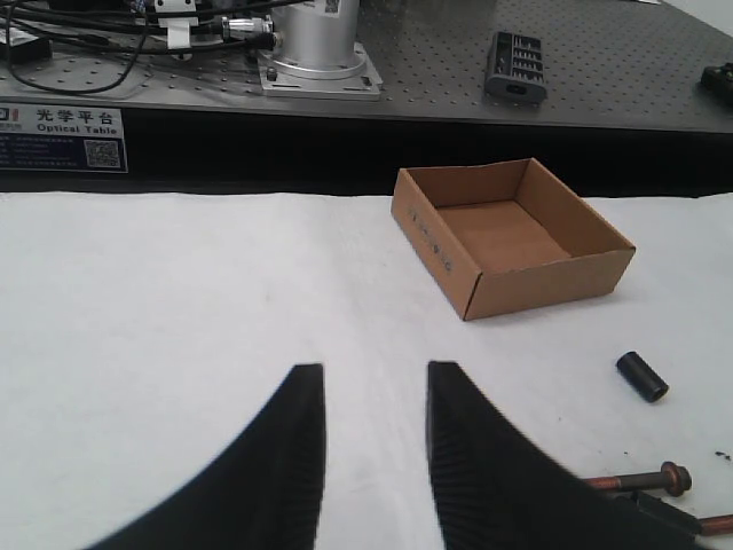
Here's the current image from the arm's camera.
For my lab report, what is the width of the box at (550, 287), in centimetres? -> 17.2 cm.
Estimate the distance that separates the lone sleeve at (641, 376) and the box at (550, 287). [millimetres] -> 90 mm.
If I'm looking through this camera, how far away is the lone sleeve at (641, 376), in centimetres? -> 40.5 cm.
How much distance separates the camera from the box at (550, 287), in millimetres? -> 450 mm.
